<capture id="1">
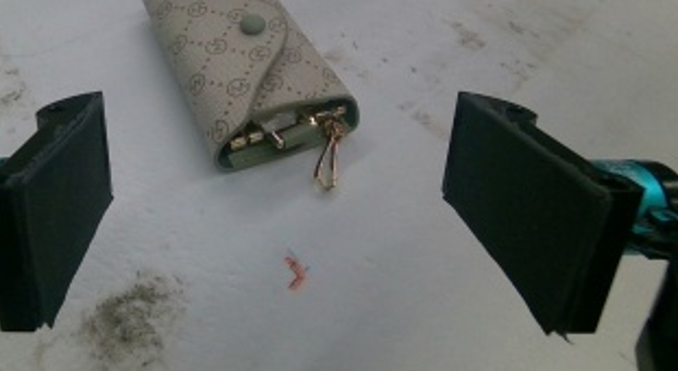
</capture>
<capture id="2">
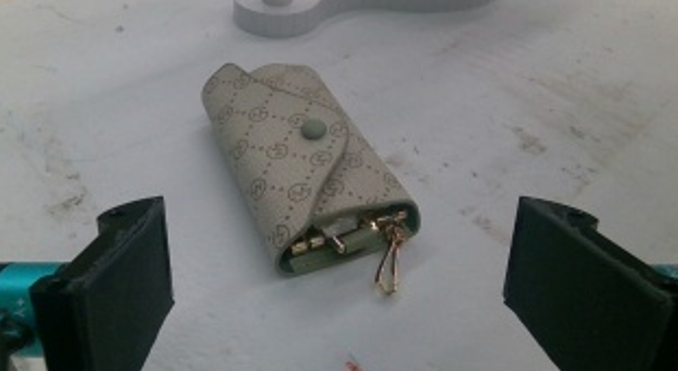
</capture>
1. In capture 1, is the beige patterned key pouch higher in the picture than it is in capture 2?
Yes
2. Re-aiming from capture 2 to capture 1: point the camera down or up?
Down
